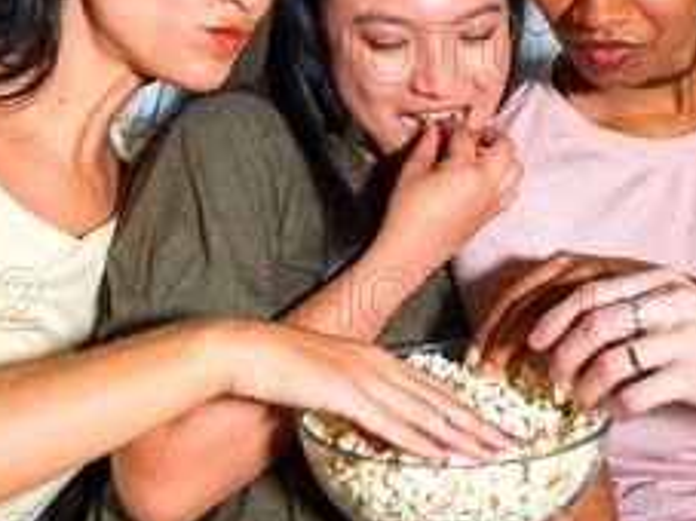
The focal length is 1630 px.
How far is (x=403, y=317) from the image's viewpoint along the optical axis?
1.62 meters

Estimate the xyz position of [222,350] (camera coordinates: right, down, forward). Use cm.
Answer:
(-9, 7, 127)

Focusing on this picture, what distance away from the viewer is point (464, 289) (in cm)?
168

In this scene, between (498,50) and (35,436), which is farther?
(498,50)

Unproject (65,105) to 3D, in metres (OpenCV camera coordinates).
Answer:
(-0.26, -0.14, 1.52)

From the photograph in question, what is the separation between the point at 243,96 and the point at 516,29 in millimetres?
342

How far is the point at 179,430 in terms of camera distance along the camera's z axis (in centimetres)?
135

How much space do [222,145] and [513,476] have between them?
42 centimetres

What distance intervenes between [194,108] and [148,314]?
0.21 metres

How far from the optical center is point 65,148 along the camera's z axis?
5.01ft

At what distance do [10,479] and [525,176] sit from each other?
25.6 inches

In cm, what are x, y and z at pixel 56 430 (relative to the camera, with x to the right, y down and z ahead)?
(-21, 12, 124)

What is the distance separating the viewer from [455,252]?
61.7 inches

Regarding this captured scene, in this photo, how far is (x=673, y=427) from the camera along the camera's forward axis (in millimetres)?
1666

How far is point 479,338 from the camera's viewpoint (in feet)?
4.81

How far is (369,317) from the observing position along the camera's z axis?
56.3 inches

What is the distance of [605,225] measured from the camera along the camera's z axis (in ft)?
5.47

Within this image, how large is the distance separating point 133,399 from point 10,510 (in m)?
0.32

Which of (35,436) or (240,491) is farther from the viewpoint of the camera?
(240,491)

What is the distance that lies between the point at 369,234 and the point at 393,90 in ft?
0.45
